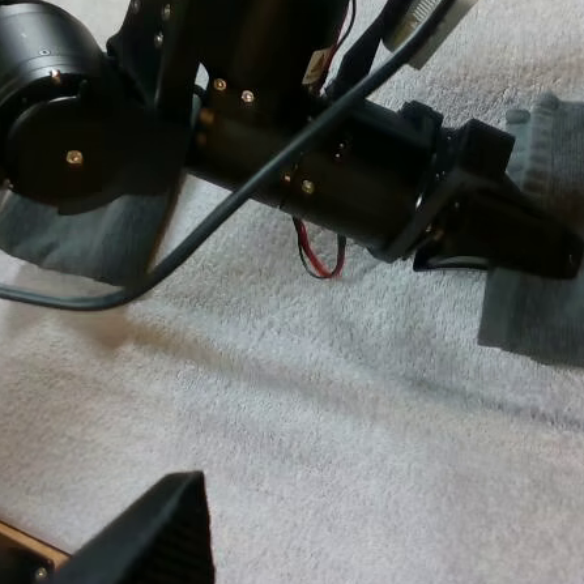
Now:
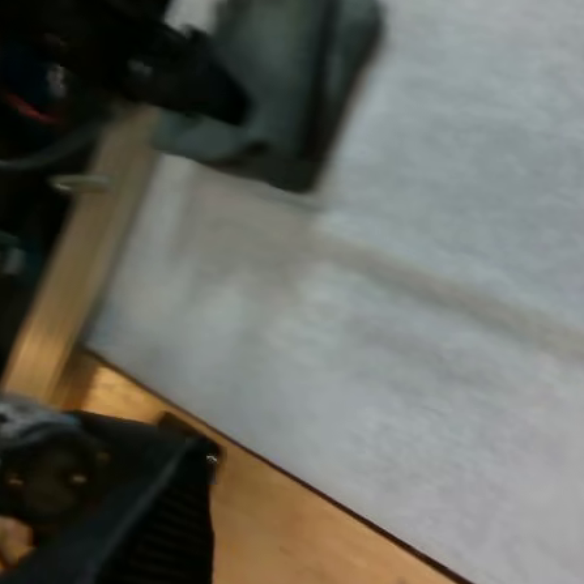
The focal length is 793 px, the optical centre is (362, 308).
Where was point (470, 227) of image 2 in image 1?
[306, 294]
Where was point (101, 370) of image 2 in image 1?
out of view
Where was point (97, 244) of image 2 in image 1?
out of view
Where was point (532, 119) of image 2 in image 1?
hidden
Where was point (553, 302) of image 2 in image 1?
[389, 361]
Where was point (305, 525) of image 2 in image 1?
out of view
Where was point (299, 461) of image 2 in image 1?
hidden
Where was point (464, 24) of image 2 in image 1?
hidden
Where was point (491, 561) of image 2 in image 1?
out of view
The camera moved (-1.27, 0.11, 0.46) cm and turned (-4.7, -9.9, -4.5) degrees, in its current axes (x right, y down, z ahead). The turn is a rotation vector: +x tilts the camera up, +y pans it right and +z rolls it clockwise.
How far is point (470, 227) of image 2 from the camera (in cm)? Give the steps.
In image 1: (306, 294)
Lens distortion: small
With the camera's turn undone = (306, 294) rotated by (4.7, 9.9, 4.5) degrees = (447, 229)
Shift in x = 447 - 470 = -23 px
Pixels from centre = 447 - 362 = 85 px
Depth = (focal length × move right - pixels from centre × move ahead) / shift = (793 × (-1.27) - 85 × 0.46) / (-23) = (-1007.11 - 39.1) / (-23) = -1046.21 / (-23) = 45.5 cm
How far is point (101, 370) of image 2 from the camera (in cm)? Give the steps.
In image 1: out of view, so can't triangulate
Depth by eye ≈ 64.9 cm
